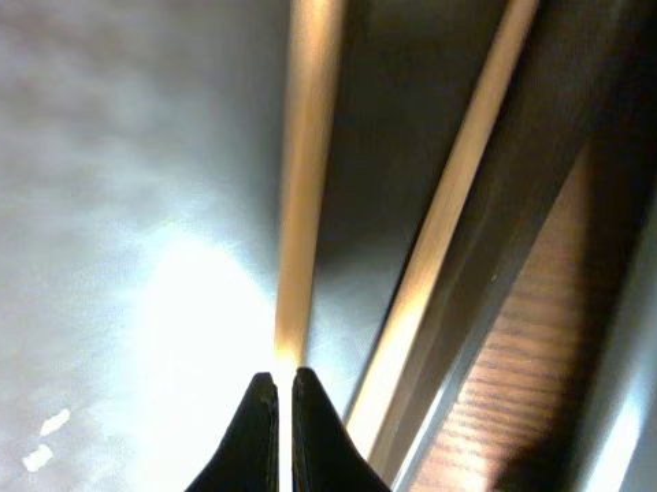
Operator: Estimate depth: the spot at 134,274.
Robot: about 11.6 cm
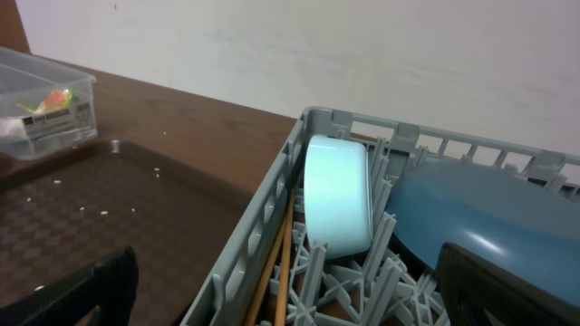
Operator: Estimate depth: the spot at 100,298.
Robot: about 7.1 cm
